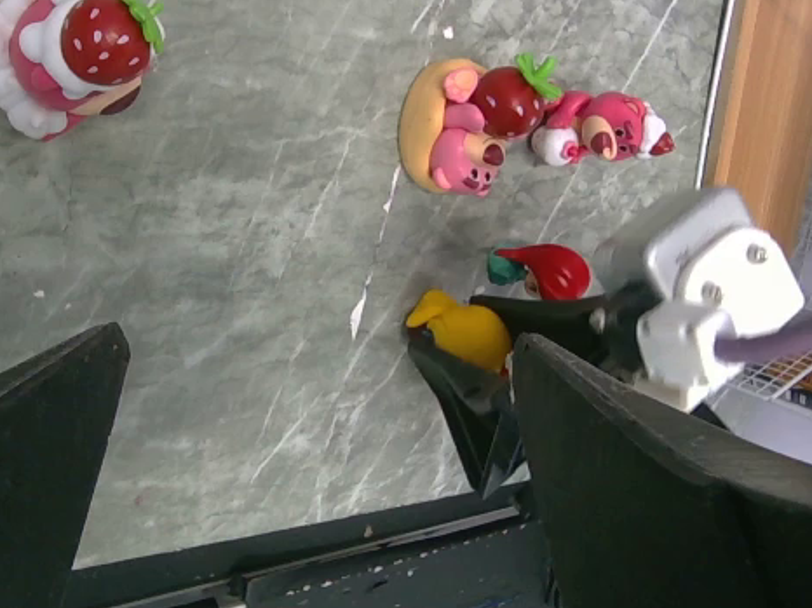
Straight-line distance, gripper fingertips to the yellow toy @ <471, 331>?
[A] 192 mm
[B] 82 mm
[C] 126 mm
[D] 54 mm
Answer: [A] 192 mm
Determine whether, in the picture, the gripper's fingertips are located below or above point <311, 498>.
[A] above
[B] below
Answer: [A] above
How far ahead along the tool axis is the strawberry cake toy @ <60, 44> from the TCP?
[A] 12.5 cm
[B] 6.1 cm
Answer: [B] 6.1 cm
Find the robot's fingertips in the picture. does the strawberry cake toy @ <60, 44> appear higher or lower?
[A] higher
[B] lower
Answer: [A] higher
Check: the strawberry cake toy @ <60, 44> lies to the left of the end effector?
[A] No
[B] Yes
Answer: [B] Yes
